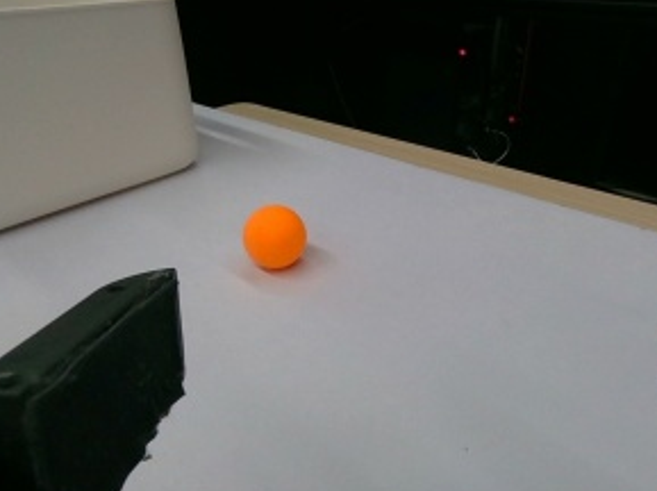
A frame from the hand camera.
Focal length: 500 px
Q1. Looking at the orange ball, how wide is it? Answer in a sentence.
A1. A grasp on the orange ball requires a jaw opening of about 37 millimetres.

